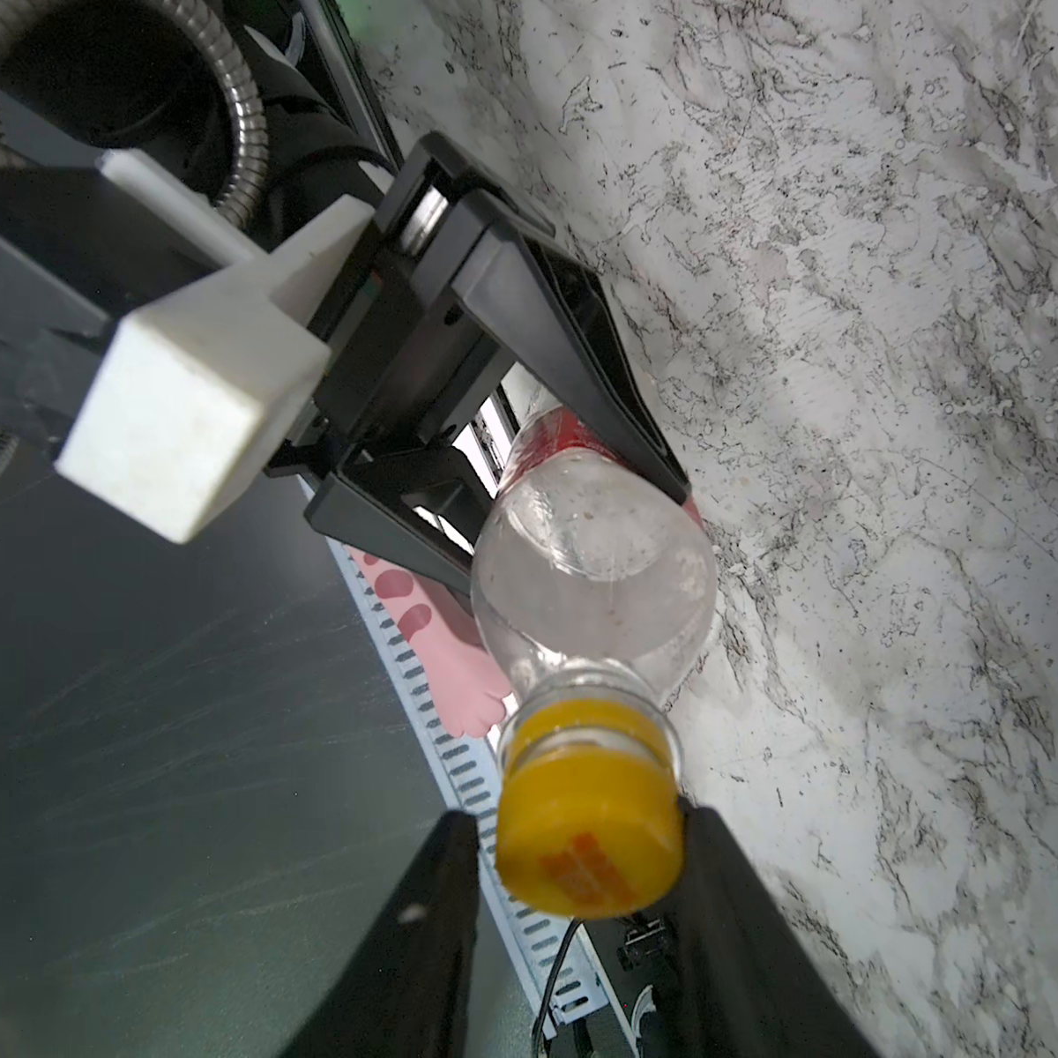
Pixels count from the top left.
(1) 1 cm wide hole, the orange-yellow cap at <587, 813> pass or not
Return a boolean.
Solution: False
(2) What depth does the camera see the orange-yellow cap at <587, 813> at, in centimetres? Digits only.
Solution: 7.8
